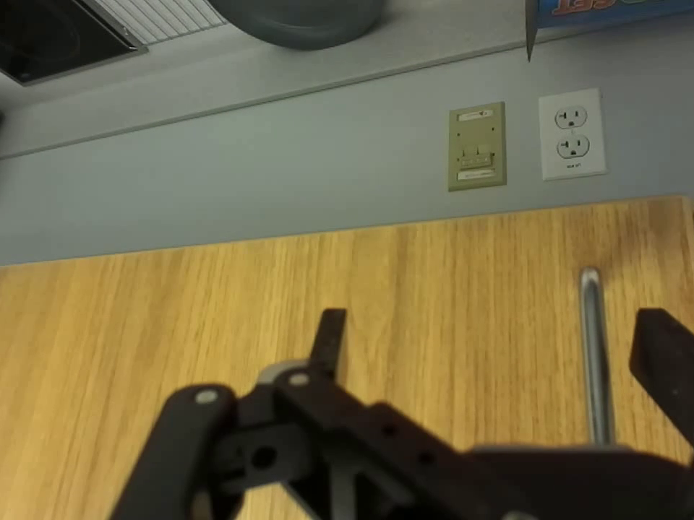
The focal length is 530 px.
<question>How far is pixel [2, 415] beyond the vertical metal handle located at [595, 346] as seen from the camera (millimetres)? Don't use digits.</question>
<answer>one hundred twenty-four millimetres</answer>
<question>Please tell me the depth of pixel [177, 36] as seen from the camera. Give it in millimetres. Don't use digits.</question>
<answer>eight hundred seventy millimetres</answer>
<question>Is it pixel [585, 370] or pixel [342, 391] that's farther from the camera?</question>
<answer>pixel [585, 370]</answer>
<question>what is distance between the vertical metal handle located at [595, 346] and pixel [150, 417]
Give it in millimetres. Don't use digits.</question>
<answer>one hundred ninety-seven millimetres</answer>
